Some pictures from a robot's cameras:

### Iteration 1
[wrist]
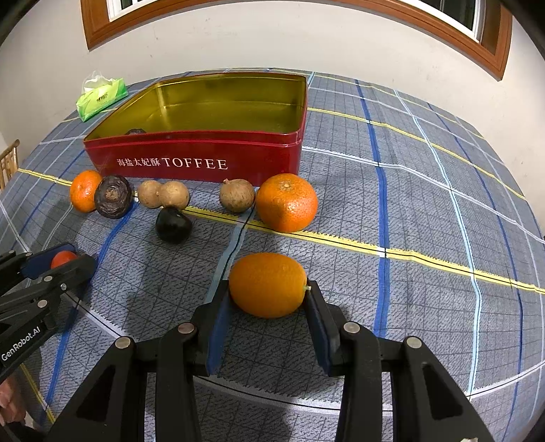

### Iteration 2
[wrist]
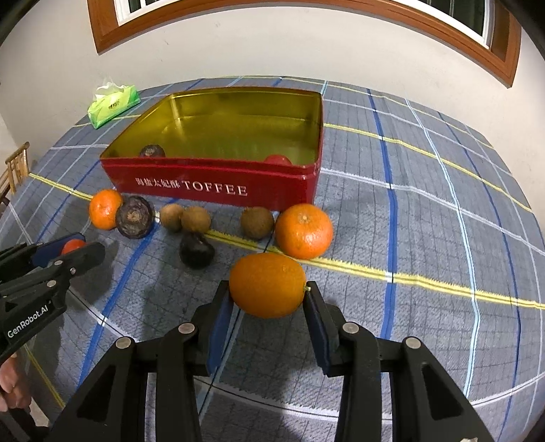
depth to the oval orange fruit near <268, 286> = 9.9 centimeters
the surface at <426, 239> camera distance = 16.8 centimeters
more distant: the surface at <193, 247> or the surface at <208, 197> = the surface at <208, 197>
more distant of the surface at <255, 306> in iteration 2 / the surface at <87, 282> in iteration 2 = the surface at <87, 282> in iteration 2
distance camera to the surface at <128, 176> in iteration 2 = 18.6 centimeters
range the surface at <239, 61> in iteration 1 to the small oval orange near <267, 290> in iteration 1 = 68.4 centimeters
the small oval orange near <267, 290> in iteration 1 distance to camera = 9.9 centimeters
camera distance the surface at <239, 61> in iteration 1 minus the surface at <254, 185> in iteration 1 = 35.1 centimeters
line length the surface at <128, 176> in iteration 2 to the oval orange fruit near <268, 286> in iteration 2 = 18.7 centimeters
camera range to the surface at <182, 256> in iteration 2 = 14.8 centimeters
